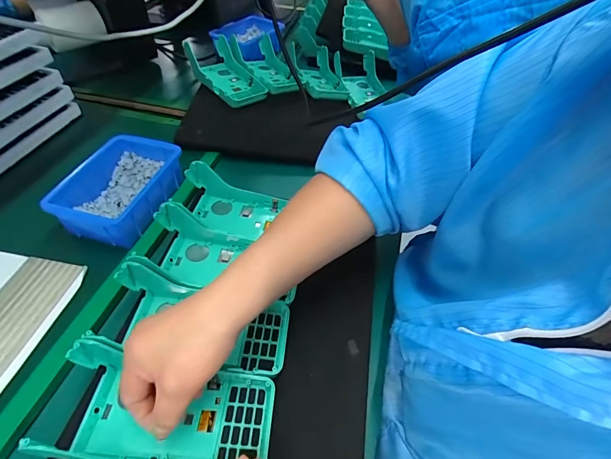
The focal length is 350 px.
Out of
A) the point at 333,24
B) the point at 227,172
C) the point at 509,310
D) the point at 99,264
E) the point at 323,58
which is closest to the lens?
the point at 509,310

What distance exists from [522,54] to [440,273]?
17.8cm

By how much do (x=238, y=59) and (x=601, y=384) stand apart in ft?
2.36

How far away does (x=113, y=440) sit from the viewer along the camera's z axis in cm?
28.4

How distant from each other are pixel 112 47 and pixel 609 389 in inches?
32.86

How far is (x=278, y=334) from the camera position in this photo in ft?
1.17

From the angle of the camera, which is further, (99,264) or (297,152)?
(297,152)

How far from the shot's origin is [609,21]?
0.564ft

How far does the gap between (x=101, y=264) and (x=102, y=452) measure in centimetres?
18.8

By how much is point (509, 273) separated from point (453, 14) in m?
0.24

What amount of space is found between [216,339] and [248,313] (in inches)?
1.09

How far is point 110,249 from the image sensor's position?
1.326 ft

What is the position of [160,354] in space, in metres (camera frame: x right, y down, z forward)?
(-0.098, 0.085, 0.235)

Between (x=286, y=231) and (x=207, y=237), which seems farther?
(x=207, y=237)

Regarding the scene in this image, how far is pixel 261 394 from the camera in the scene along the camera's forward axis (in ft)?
1.04

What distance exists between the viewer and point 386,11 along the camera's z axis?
0.51 meters

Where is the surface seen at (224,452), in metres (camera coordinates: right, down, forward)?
(-0.066, 0.182, 0.284)

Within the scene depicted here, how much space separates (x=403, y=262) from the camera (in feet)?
1.36

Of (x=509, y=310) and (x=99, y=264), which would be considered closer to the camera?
(x=509, y=310)

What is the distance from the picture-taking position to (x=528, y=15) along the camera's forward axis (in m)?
0.30

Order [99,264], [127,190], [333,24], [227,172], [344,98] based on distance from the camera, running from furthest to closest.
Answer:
[333,24] > [344,98] > [227,172] > [127,190] > [99,264]

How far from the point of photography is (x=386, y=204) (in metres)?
0.30

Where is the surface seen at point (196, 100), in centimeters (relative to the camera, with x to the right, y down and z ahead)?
(-19.2, -22.7, 61.2)
